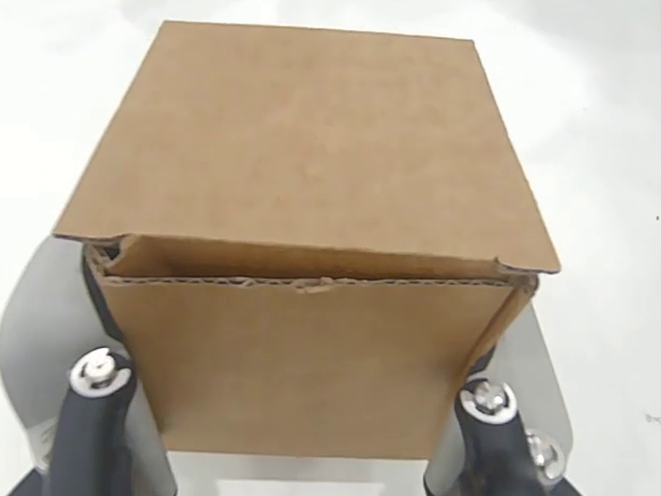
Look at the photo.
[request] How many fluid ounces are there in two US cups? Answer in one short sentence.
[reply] Two US cups hold 16 fluid ounces.
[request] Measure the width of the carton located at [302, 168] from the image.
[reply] 86 millimeters.
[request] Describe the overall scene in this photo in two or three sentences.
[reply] A plain brown cardboard box sits on a white surface, with its lid slightly raised along the near edge. Two dark gripper fingers with metal fasteners reach in from the bottom of the photo, one on each side of the box.
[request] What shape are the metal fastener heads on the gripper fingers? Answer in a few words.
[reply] Round, like small discs
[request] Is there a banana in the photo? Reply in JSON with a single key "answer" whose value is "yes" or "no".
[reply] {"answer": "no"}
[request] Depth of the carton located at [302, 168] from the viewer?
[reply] 99 millimeters.
